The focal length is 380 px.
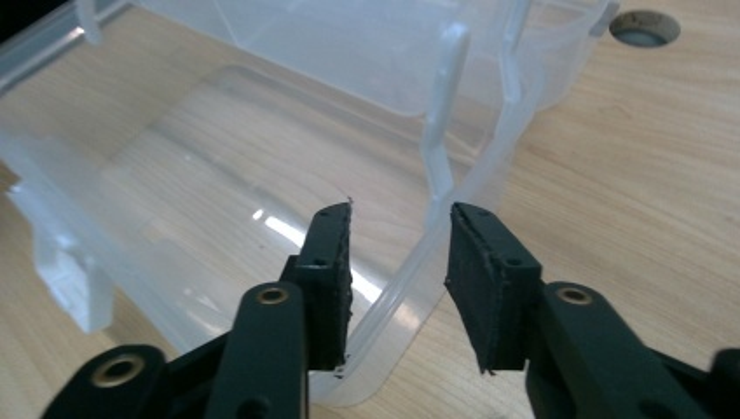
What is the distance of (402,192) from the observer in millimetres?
263

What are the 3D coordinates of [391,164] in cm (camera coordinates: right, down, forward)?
(1.6, -3.2, 27.8)

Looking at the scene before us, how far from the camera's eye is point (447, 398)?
0.19 meters

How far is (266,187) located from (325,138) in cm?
6.0

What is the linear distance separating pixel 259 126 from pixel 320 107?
0.06 meters

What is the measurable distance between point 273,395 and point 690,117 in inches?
12.66

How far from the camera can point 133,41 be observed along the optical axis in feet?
1.44

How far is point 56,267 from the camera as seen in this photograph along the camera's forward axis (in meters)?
0.21

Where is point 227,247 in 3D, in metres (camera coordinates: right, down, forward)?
(-0.099, 0.026, 0.264)

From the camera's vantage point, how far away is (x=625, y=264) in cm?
21.3

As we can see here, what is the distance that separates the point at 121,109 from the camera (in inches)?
14.70

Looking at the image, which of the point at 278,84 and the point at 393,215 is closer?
the point at 393,215

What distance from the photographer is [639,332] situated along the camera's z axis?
194mm

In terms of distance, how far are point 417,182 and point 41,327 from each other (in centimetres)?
27.5

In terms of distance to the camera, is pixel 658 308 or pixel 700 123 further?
pixel 700 123

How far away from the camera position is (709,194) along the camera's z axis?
225 mm

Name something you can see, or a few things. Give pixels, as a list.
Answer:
- clear plastic box (411, 269)

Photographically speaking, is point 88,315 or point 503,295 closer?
point 503,295
